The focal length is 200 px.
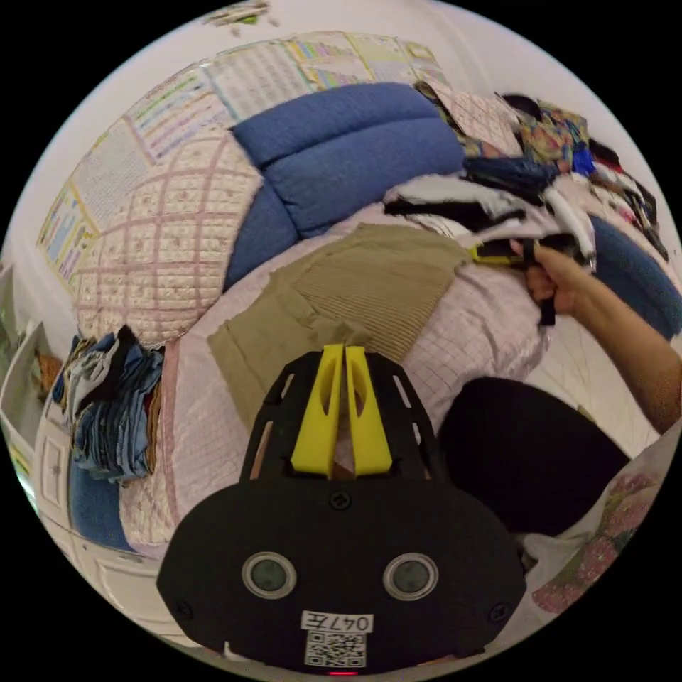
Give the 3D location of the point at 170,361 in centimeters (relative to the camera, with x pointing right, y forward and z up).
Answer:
(-79.5, 70.6, -6.0)

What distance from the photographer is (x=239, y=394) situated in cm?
43.5

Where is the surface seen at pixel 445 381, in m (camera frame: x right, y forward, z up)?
(0.167, 0.305, -0.054)

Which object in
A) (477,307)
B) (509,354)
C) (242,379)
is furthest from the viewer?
(242,379)

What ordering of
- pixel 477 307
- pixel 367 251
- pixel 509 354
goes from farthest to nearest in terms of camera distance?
pixel 367 251, pixel 477 307, pixel 509 354

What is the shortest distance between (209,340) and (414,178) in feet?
4.310

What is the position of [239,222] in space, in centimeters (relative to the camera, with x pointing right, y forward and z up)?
(-45.8, 70.2, 54.7)

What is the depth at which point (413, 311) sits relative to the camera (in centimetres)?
41.0

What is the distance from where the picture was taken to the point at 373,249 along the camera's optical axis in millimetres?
596

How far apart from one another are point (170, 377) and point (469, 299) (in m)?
1.058

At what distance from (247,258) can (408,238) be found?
0.700 metres

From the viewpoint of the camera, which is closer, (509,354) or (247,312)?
(509,354)

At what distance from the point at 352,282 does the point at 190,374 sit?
0.643 metres

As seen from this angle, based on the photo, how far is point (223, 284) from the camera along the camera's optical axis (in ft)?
2.655

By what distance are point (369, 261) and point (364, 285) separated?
10.7 centimetres

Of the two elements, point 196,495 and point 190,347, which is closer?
point 196,495

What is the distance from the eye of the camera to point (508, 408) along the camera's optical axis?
22.6 cm

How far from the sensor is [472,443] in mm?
229

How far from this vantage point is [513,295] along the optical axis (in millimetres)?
345

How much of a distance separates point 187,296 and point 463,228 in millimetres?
1141

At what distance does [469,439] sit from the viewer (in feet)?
0.768

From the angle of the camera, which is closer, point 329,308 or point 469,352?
point 469,352

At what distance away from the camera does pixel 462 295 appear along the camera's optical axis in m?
0.387
